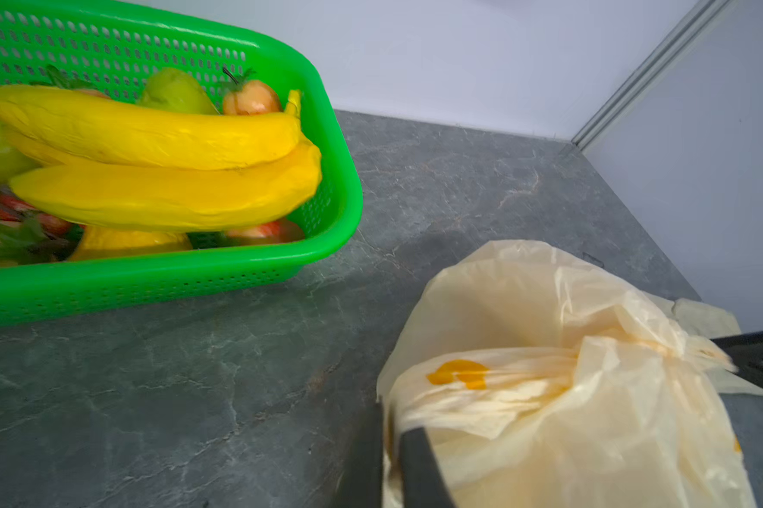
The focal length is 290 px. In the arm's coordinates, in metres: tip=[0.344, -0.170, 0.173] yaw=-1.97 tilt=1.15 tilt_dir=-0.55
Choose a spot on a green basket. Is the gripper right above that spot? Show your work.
Green basket: pixel (108, 42)
Where the gripper would land: (382, 422)
Offset right in the picture ~ -0.232 m
Offset up in the picture ~ 0.283 m
Picture right, in the arm's axes = (cos(yaw), sin(yaw)) = (cos(-1.97), sin(-1.97)) = (-0.389, -0.921)
Picture up, in the arm's axes = (-sin(yaw), cos(yaw)) = (0.921, -0.389)
Move = offset right * picture right + offset up * picture up = -0.232 * (-0.389, -0.921) + 0.283 * (0.921, -0.389) = (0.351, 0.104) m
New position = tip + move = (0.344, -0.170) + (0.351, 0.104) = (0.695, -0.066) m
Length of the move = sqrt(0.351**2 + 0.104**2) = 0.366 m
Lined up (within 0.02 m)? 0.366 >= 0.02, so no
